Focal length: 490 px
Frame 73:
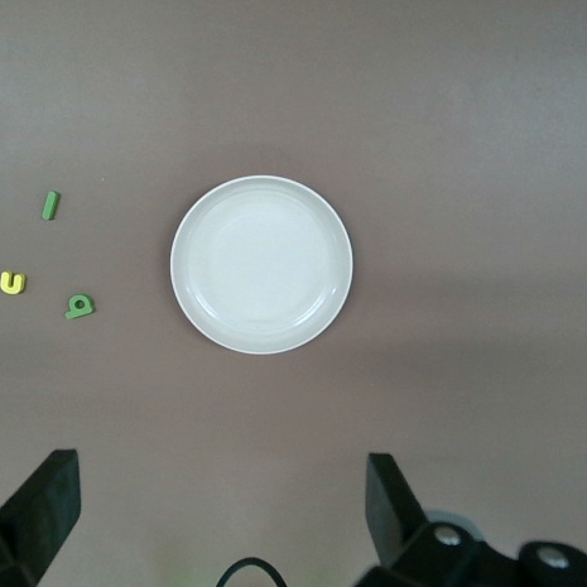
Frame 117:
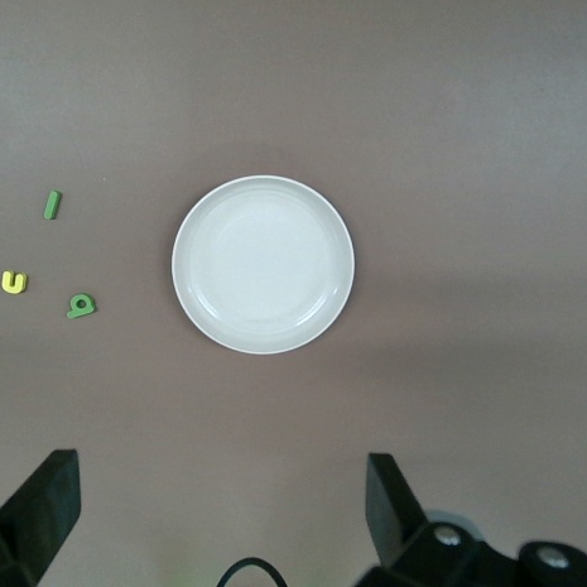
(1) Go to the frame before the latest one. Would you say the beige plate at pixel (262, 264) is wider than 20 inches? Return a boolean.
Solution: false
